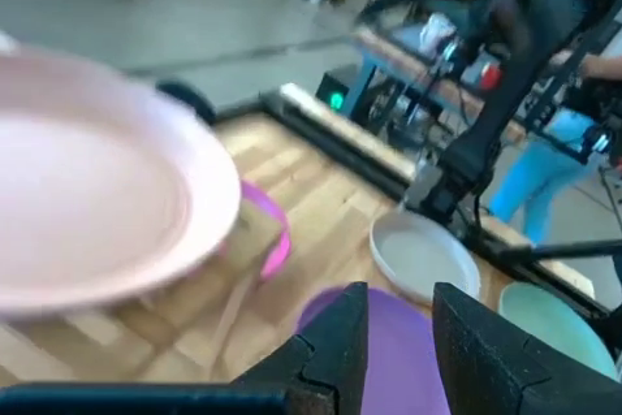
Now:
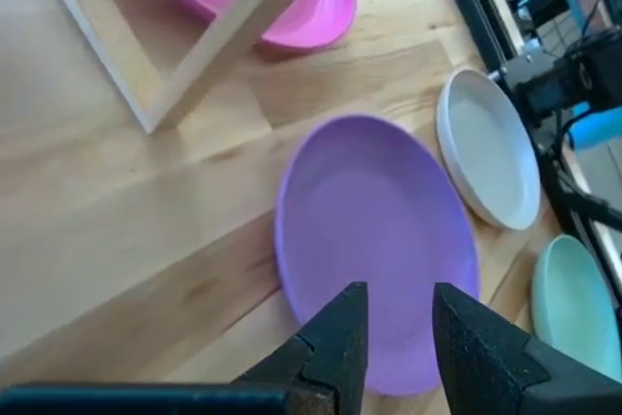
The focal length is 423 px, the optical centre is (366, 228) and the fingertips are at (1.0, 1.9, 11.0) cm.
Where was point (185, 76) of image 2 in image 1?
[225, 331]
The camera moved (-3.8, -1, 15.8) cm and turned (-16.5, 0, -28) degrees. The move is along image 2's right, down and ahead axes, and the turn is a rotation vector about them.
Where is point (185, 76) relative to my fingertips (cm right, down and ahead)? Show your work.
Same point in image 1: (225, 331)
Lens distortion: small
With the camera's turn undone = (225, 331) rotated by (16.5, 0, 28) degrees = (223, 135)
Disparity in y = 135 - 76 = 59 px
Pixels from centre = 135 - 228 = -93 px
Depth = (focal length × move down - pixels from centre × move ahead) / disparity = (423 × (-1) - (-93) × 15.8) / 59 = (-423 - (-1469.4)) / 59 = 1046.4 / 59 = 17.7 cm
Right of the camera = (x - centre x) × depth / focal length = (185 - 366) × 17.7 / 423 = -7.6 cm
Down from the camera = (y - centre y) × depth / focal length = (76 - 228) × 17.7 / 423 = -6.4 cm
Offset = (right, down, depth) - fingertips = (-7.6, -6.4, 17.7) - (1.0, 1.9, 11.0) = (-8.6, -8.3, 6.7) cm
Is that point where the fingertips would close? no
